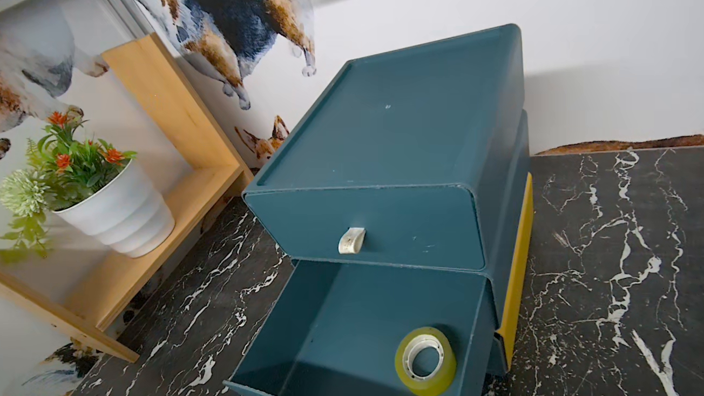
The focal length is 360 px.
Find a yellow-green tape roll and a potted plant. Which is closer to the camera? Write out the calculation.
Yellow-green tape roll: at (425, 337), depth: about 30.2 cm
Potted plant: at (83, 182), depth: about 53.7 cm
Compare the depths: 30.2 < 53.7
Answer: yellow-green tape roll
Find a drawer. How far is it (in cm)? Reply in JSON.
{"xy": [317, 373], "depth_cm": 33.9}
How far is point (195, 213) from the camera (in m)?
0.64
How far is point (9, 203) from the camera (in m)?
0.50
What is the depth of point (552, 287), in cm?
39.9
